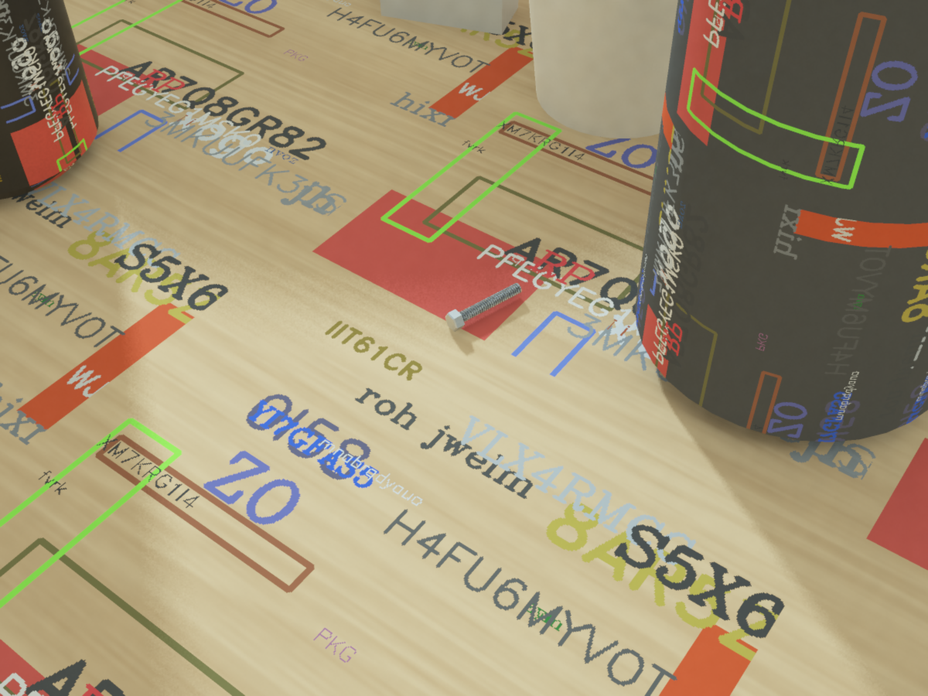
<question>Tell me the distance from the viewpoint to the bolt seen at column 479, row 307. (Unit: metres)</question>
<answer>0.280 meters</answer>
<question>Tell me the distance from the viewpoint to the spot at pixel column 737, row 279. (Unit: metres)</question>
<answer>0.221 meters</answer>
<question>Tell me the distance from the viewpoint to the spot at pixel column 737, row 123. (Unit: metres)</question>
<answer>0.201 meters</answer>
